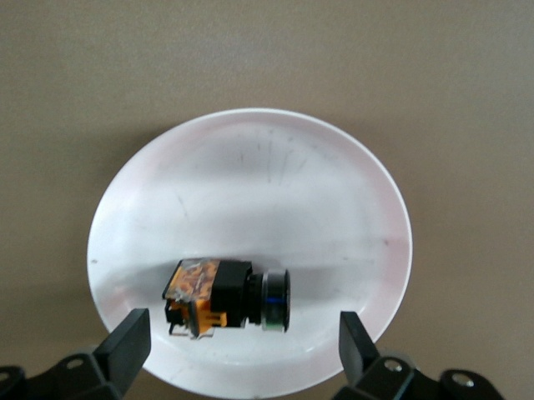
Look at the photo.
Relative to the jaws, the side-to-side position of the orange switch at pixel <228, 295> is 1 cm left.
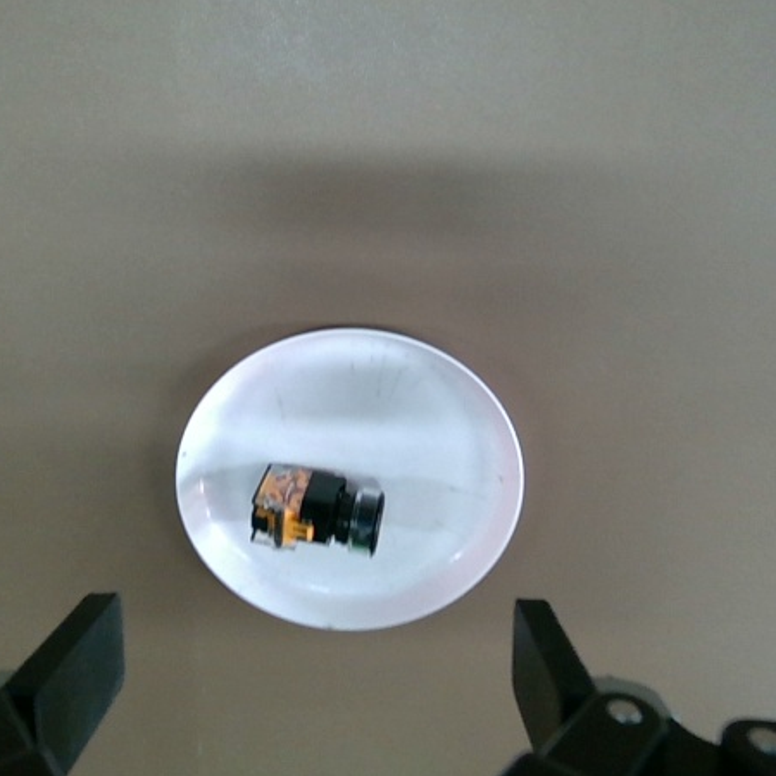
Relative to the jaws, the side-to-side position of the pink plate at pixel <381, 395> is 2 cm right.
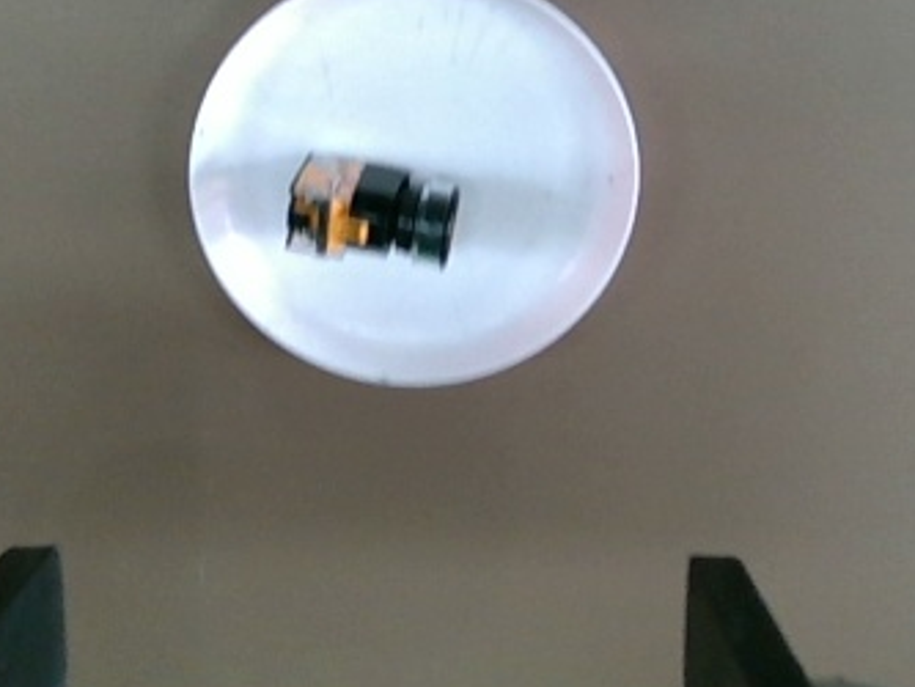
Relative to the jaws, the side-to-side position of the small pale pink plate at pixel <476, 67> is 2 cm right.
